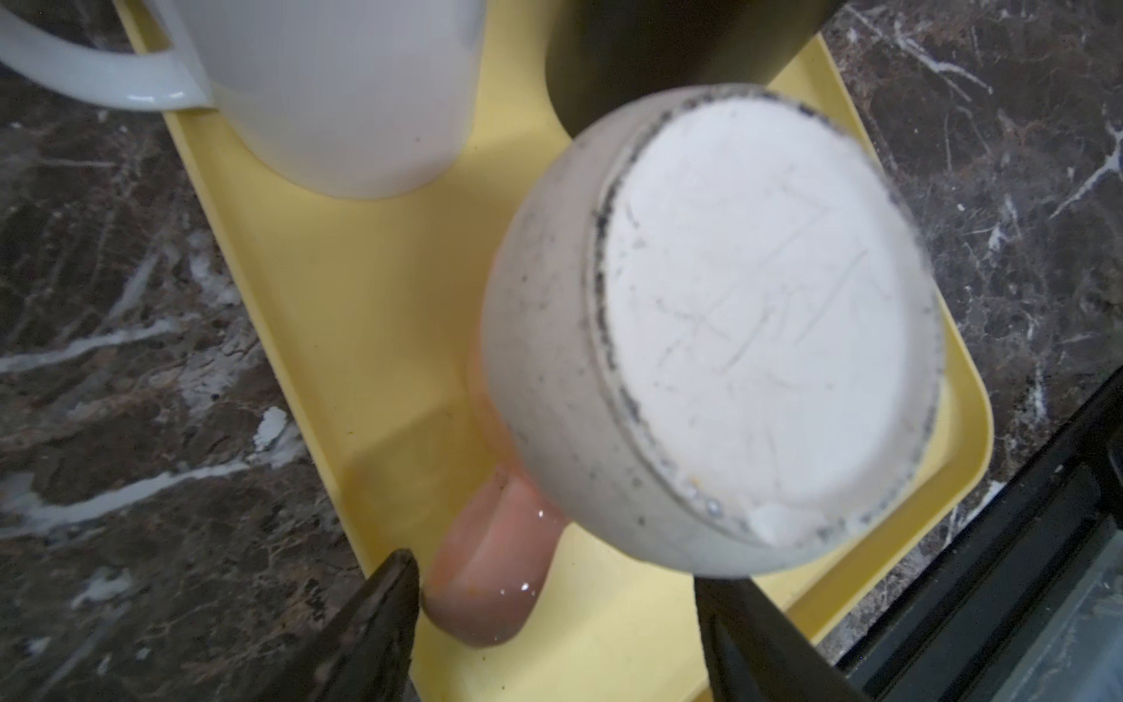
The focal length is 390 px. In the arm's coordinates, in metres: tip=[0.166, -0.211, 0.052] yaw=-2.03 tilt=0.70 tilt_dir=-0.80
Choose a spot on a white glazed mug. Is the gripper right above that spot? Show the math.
White glazed mug: pixel (341, 83)
Going straight down, the gripper lands at: (518, 534)
Gap right in the picture ~ -0.055 m
Gap up in the picture ~ 0.108 m
Picture right, in the arm's axes = (cos(yaw), sin(yaw)) = (cos(-2.03), sin(-2.03)) = (-0.443, -0.896)
Picture up, in the arm's axes = (-sin(yaw), cos(yaw)) = (0.896, -0.443)
Move = gap right * picture right + gap up * picture up = -0.055 * (-0.443, -0.896) + 0.108 * (0.896, -0.443) = (0.121, 0.001) m
Target = tip + move = (0.166, -0.211) + (0.121, 0.001) = (0.287, -0.210) m
Distance to move = sqrt(0.121**2 + 0.001**2) = 0.121 m
Lined up (within 0.02 m)? 0.121 >= 0.02, so no
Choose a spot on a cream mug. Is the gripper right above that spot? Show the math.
Cream mug: pixel (711, 332)
Going straight down, the gripper lands at: (518, 534)
Gap right in the picture ~ 0.009 m
Gap up in the picture ~ 0.046 m
Picture right, in the arm's axes = (cos(yaw), sin(yaw)) = (cos(-2.03), sin(-2.03)) = (-0.443, -0.896)
Picture up, in the arm's axes = (-sin(yaw), cos(yaw)) = (0.896, -0.443)
Move = gap right * picture right + gap up * picture up = 0.009 * (-0.443, -0.896) + 0.046 * (0.896, -0.443) = (0.037, -0.028) m
Target = tip + move = (0.166, -0.211) + (0.037, -0.028) = (0.203, -0.239) m
Distance to move = sqrt(0.037**2 + (-0.028)**2) = 0.046 m
Lined up (within 0.02 m)? 0.046 >= 0.02, so no
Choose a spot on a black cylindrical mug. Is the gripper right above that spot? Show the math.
Black cylindrical mug: pixel (629, 50)
Going straight down, the gripper lands at: (518, 534)
Gap right in the picture ~ 0.024 m
Gap up in the picture ~ 0.143 m
Picture right, in the arm's axes = (cos(yaw), sin(yaw)) = (cos(-2.03), sin(-2.03)) = (-0.443, -0.896)
Picture up, in the arm's axes = (-sin(yaw), cos(yaw)) = (0.896, -0.443)
Move = gap right * picture right + gap up * picture up = 0.024 * (-0.443, -0.896) + 0.143 * (0.896, -0.443) = (0.117, -0.085) m
Target = tip + move = (0.166, -0.211) + (0.117, -0.085) = (0.283, -0.296) m
Distance to move = sqrt(0.117**2 + (-0.085)**2) = 0.145 m
Lined up (within 0.02 m)? 0.145 >= 0.02, so no
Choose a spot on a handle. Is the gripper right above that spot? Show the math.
Handle: pixel (126, 81)
Going straight down, the gripper lands at: (518, 534)
Gap right in the picture ~ -0.110 m
Gap up in the picture ~ 0.116 m
Picture right, in the arm's axes = (cos(yaw), sin(yaw)) = (cos(-2.03), sin(-2.03)) = (-0.443, -0.896)
Picture up, in the arm's axes = (-sin(yaw), cos(yaw)) = (0.896, -0.443)
Move = gap right * picture right + gap up * picture up = -0.110 * (-0.443, -0.896) + 0.116 * (0.896, -0.443) = (0.153, 0.047) m
Target = tip + move = (0.166, -0.211) + (0.153, 0.047) = (0.319, -0.164) m
Distance to move = sqrt(0.153**2 + 0.047**2) = 0.160 m
Lined up (within 0.02 m)? 0.160 >= 0.02, so no
